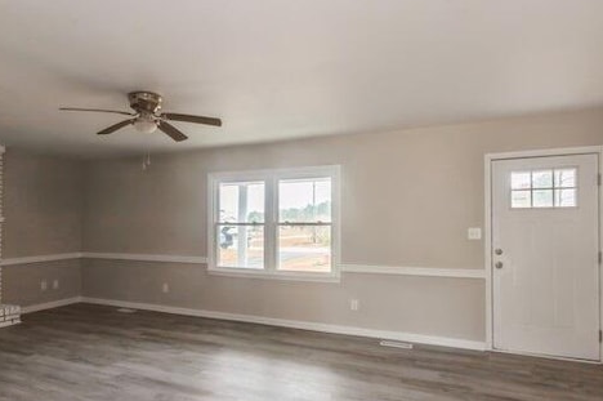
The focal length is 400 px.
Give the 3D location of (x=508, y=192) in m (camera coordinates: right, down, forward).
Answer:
(2.13, -0.07, 4.27)

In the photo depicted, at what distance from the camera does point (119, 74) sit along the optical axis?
2.73m

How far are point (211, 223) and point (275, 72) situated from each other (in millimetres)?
3244

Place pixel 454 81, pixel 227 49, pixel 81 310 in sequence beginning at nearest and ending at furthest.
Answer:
pixel 227 49
pixel 454 81
pixel 81 310

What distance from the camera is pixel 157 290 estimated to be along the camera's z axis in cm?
591

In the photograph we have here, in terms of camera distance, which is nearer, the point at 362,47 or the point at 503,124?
the point at 362,47

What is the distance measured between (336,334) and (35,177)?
506cm

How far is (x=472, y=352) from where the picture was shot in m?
4.18

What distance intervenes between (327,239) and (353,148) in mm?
1162

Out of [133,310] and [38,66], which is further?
[133,310]

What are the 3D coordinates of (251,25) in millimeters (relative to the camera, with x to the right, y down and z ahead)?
(-270, -932, 2134)

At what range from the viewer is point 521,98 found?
359 cm

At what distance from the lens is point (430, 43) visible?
2.42 m

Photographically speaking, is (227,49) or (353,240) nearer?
(227,49)

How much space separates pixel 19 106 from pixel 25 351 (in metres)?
2.50

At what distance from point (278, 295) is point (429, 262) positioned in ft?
6.33

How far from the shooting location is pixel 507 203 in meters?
4.27

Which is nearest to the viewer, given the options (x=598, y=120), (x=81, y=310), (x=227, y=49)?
(x=227, y=49)

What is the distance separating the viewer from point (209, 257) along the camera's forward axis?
5600mm

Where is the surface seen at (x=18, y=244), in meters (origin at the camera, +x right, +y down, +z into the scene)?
(-4.20, 0.65, 5.59)

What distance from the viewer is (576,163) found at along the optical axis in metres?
4.05

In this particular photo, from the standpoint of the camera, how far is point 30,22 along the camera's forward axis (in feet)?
6.59

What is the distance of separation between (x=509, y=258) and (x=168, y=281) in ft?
14.8
